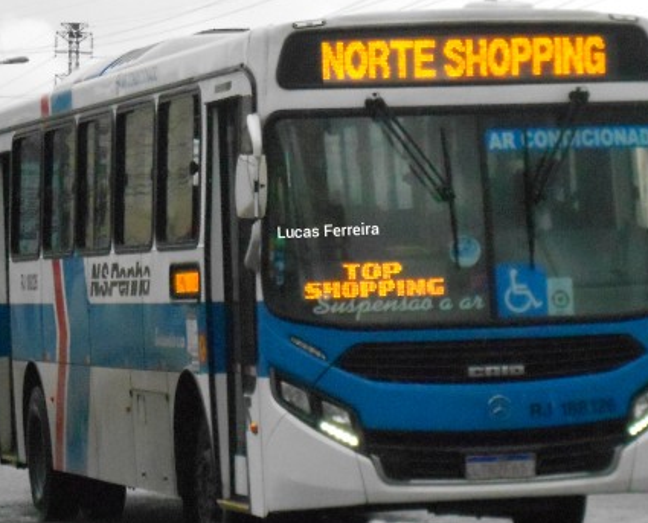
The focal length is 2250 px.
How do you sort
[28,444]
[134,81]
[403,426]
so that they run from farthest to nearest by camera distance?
1. [28,444]
2. [134,81]
3. [403,426]

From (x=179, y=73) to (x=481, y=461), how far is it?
3.41 m

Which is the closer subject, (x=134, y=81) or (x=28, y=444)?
(x=134, y=81)

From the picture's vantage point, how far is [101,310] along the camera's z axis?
51.3ft

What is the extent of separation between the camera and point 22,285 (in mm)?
18029

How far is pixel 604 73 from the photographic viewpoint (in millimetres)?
12490

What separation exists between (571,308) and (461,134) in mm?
1111

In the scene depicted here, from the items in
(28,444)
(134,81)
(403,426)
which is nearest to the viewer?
(403,426)

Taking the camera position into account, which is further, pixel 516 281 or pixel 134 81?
pixel 134 81

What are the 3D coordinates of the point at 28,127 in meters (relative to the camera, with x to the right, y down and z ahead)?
(-2.34, -1.06, 17.86)

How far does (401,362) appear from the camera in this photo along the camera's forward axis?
1190cm

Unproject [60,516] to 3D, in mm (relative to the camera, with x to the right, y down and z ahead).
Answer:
(-2054, 1983, 17555)

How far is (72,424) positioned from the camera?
54.7 feet

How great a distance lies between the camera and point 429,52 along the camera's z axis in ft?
40.4

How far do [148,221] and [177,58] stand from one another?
1142mm

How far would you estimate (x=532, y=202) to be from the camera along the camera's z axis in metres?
12.1

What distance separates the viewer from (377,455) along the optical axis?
11.9 metres

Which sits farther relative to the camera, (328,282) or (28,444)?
(28,444)

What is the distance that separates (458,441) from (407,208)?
1.27 meters

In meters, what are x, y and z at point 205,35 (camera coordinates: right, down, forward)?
(-0.81, -1.55, 15.44)

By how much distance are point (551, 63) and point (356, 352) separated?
200 centimetres

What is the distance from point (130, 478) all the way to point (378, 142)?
4.02 m

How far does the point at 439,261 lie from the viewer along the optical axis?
39.3ft
